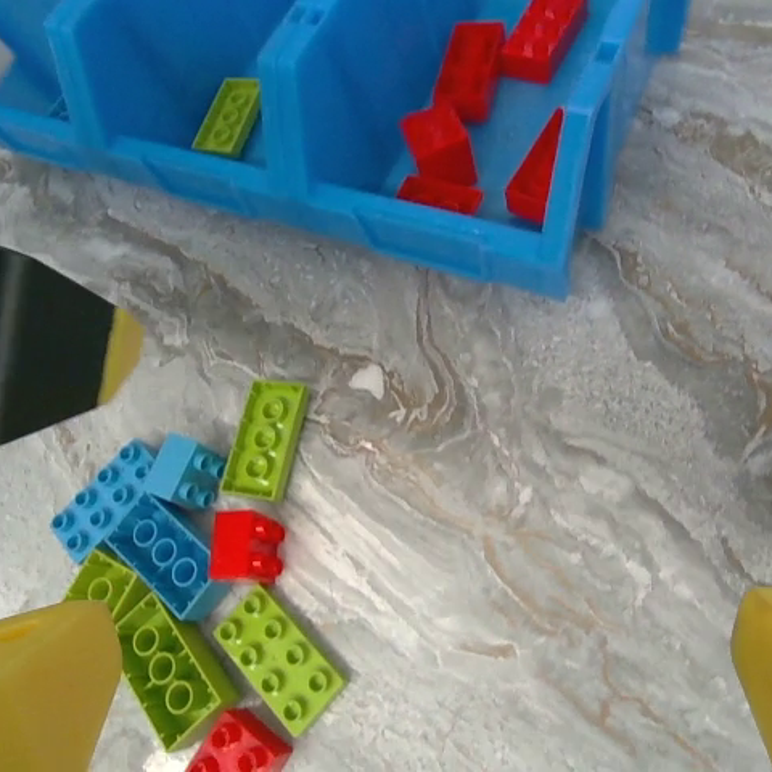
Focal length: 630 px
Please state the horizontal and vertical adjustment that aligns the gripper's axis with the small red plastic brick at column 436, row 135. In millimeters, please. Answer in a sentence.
Move the gripper 10 mm to the right and 50 mm up.
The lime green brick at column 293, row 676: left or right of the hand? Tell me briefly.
Should be left.
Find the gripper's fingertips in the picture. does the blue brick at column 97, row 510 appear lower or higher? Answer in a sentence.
The blue brick at column 97, row 510 is higher in the picture.
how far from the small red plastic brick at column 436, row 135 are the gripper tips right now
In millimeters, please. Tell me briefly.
Approximately 308 mm.
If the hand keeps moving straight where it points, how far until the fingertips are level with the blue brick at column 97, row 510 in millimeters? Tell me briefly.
Around 197 mm to go.
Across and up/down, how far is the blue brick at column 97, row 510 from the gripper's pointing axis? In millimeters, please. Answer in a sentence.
Aligning the claw with the blue brick at column 97, row 510 in the tool frame takes 167 mm to the left and 125 mm down.
